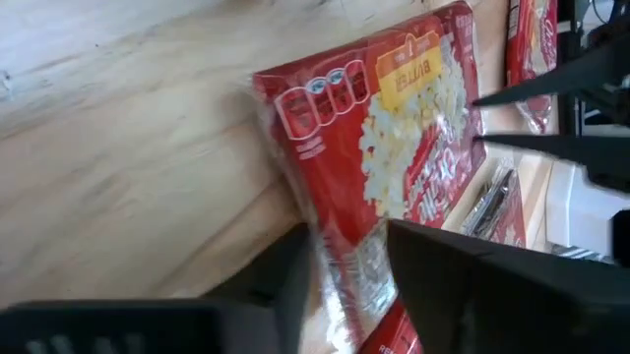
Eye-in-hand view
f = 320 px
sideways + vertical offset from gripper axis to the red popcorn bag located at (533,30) 7.1 in to the right, 3.3 in up.
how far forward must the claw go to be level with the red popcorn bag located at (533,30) 8.4 in.
